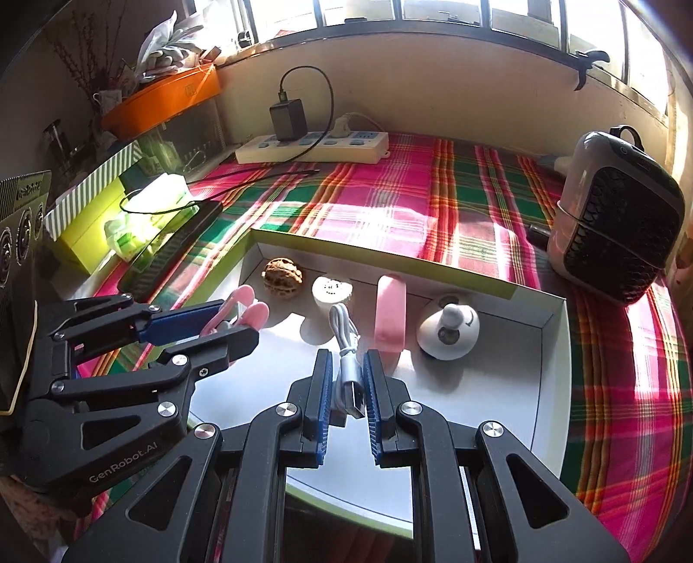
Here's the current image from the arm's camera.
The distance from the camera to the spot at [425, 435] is 6.6 centimetres.
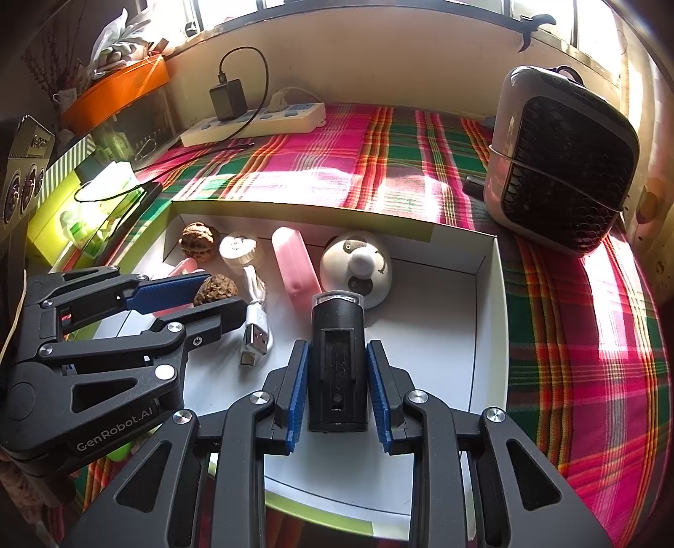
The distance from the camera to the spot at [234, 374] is 12.8 centimetres.
